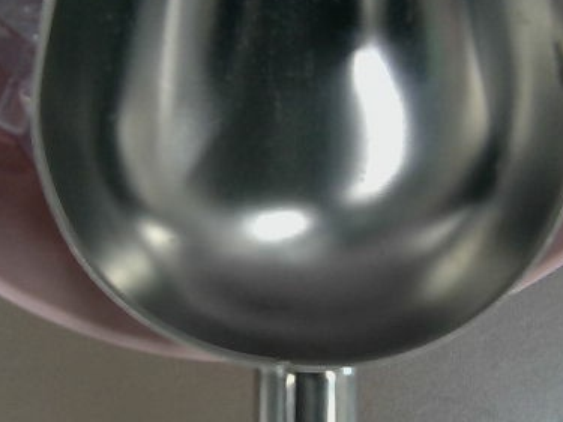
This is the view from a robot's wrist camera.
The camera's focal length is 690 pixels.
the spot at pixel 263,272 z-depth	130 millimetres
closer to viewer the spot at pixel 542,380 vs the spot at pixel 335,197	the spot at pixel 335,197
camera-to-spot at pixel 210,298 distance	126 millimetres
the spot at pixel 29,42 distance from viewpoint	152 millimetres
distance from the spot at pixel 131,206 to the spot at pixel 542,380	263 millimetres
